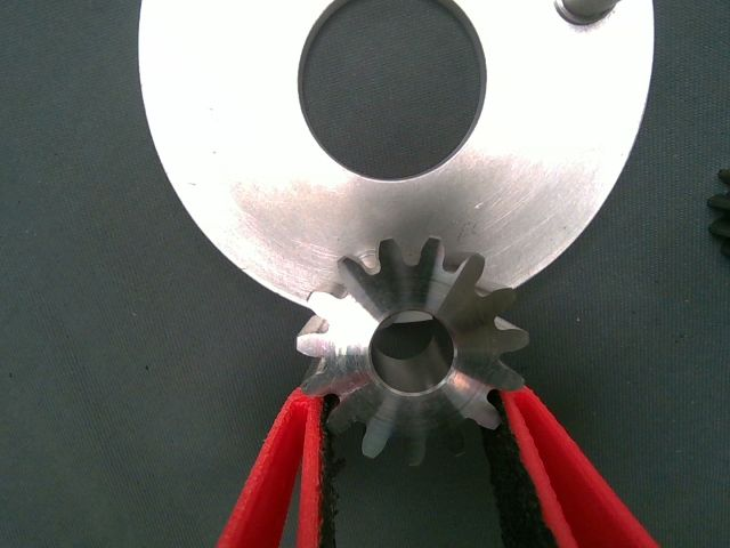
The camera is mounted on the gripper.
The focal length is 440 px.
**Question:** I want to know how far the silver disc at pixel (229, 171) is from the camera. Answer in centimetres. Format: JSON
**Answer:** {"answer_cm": 12.4}

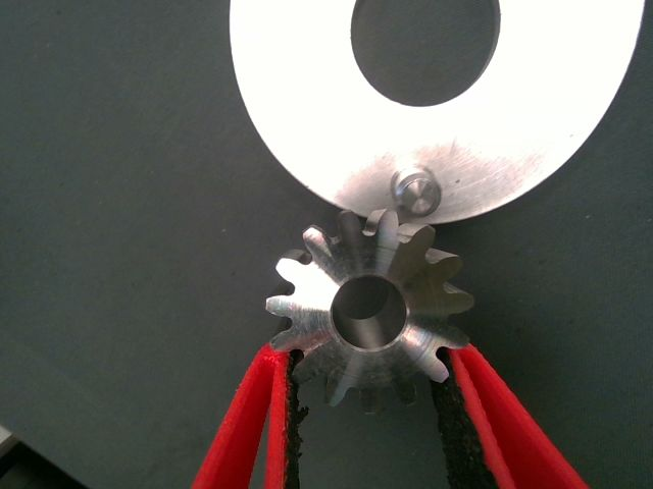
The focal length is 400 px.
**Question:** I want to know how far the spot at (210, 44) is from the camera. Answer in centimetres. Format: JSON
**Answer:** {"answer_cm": 14.8}

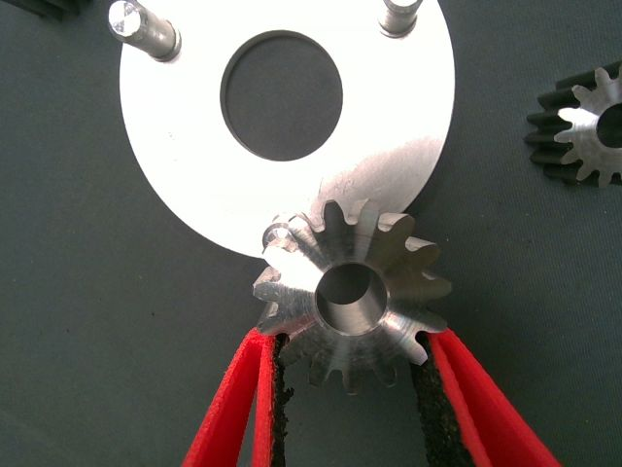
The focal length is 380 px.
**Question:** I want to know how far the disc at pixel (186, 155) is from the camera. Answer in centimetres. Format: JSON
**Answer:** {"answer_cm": 15.8}

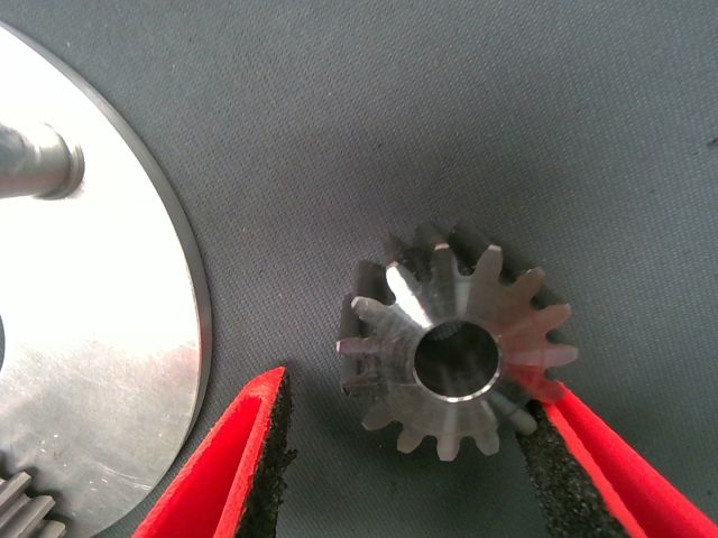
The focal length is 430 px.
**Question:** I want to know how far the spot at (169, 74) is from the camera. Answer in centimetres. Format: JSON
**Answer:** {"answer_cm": 8.6}

